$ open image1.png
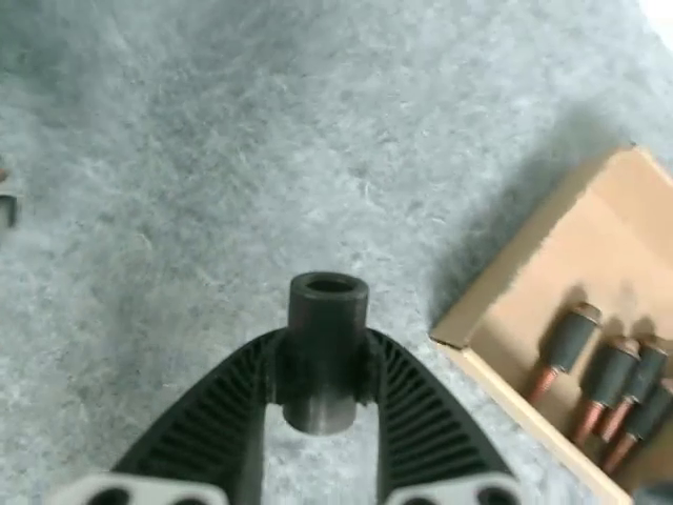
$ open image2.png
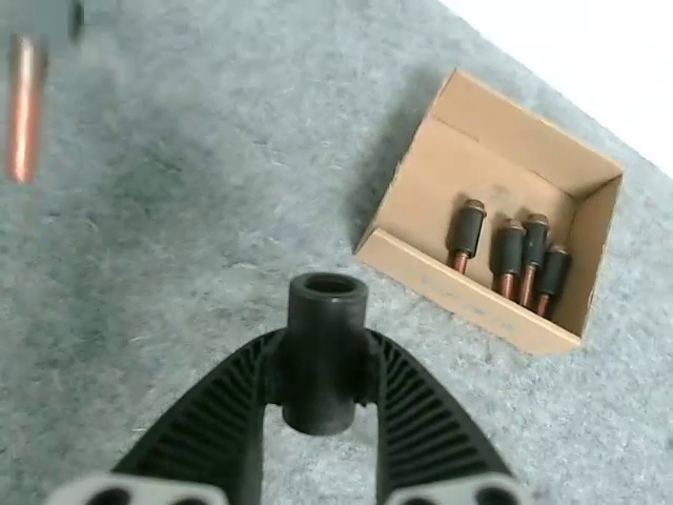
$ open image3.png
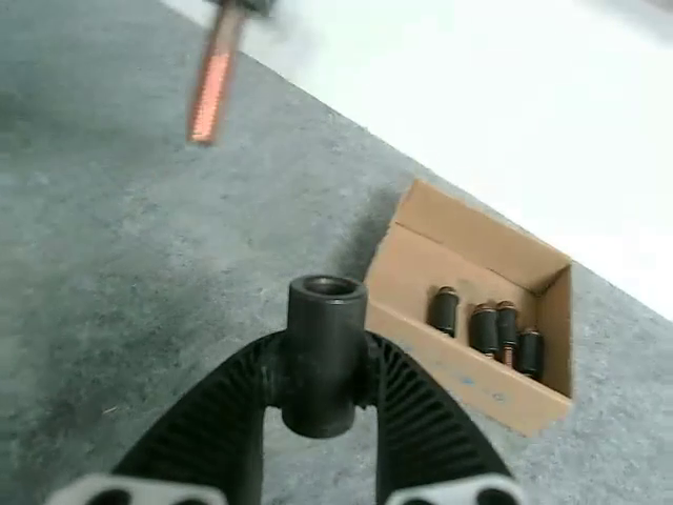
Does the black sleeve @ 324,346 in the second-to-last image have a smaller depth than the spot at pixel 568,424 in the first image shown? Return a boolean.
true
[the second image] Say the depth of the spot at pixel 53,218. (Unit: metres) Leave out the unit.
0.296
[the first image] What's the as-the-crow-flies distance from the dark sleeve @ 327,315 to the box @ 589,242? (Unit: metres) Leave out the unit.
0.258
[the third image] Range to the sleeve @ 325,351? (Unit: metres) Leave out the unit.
0.109
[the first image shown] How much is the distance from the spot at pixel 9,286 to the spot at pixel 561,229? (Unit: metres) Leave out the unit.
0.322
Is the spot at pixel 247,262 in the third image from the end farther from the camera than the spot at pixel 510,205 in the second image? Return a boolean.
false
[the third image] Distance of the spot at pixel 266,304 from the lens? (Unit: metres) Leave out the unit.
0.334
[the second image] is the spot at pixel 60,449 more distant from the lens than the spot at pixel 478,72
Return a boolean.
false
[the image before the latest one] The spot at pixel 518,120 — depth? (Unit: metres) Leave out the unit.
0.360
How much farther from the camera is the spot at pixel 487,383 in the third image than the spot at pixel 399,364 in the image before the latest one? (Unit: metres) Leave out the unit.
0.199
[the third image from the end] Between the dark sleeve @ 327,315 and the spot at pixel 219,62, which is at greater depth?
spot at pixel 219,62
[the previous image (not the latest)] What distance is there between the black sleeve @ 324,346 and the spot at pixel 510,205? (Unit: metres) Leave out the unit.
0.312
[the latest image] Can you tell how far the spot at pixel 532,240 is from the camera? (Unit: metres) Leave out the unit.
0.402
